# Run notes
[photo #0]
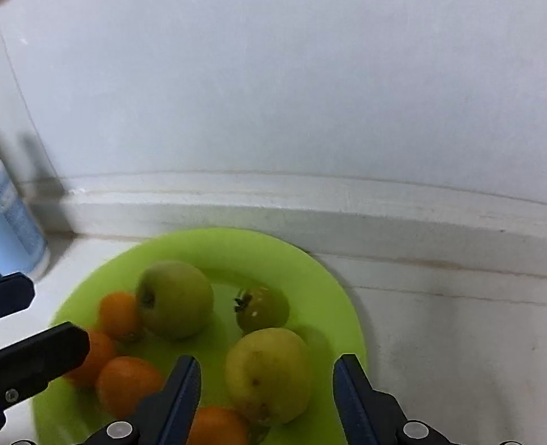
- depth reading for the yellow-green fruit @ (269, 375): 14.7 cm.
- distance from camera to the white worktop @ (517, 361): 18.2 cm.
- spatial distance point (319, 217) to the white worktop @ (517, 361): 17.8 cm.
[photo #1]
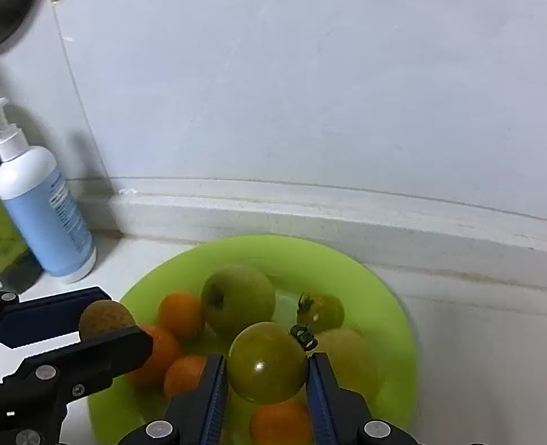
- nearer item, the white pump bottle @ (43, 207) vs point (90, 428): Point (90, 428).
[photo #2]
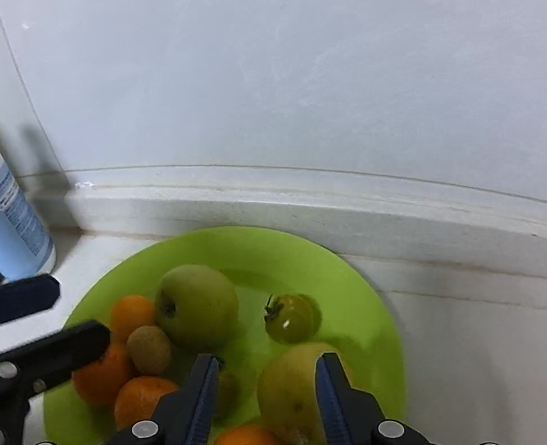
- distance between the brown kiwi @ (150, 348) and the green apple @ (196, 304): 3.5 cm.
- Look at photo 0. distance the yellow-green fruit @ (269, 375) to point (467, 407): 12.8 cm.
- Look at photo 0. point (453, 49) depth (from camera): 16.6 cm.
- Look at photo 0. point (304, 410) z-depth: 16.6 cm.
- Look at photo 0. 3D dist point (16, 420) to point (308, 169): 28.4 cm.
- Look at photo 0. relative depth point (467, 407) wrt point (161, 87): -5.7 cm.
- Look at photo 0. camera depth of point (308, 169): 24.6 cm.
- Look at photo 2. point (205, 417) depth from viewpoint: 8.6 cm.
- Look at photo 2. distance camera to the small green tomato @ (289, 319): 18.8 cm.
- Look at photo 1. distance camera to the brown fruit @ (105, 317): 12.5 cm.
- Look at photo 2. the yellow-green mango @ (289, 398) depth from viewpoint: 13.4 cm.
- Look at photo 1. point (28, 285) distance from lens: 29.8 cm.
